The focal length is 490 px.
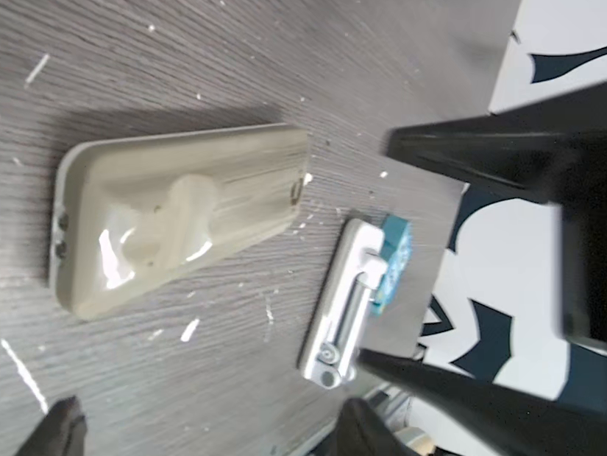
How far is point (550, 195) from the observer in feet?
0.71

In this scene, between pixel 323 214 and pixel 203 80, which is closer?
pixel 203 80

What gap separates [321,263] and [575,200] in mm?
165

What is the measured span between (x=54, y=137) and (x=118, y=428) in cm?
12.5

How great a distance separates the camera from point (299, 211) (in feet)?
0.96

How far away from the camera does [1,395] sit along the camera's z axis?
0.469ft

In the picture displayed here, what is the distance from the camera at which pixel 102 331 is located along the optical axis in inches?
6.90

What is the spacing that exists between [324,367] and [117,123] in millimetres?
259

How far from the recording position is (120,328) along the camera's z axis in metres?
0.18

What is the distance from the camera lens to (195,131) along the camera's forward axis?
0.608 feet

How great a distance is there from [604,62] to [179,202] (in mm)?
771

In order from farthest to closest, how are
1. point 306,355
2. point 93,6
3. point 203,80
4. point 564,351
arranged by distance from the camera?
1. point 564,351
2. point 306,355
3. point 203,80
4. point 93,6

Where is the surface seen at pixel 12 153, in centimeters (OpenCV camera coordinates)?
(-7.7, -1.8, 11.8)

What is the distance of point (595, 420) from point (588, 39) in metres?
0.74

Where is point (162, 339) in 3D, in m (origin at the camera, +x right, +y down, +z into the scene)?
(-0.061, 0.044, 0.211)

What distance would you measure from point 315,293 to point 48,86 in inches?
10.08

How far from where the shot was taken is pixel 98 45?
131 mm

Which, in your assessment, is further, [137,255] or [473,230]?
[473,230]

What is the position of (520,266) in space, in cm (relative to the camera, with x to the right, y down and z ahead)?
(29.7, 4.3, 79.5)

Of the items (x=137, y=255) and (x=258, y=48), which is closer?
(x=137, y=255)

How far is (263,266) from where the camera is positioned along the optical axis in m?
0.27

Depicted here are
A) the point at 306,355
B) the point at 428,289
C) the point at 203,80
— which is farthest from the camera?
the point at 428,289

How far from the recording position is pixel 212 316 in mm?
242
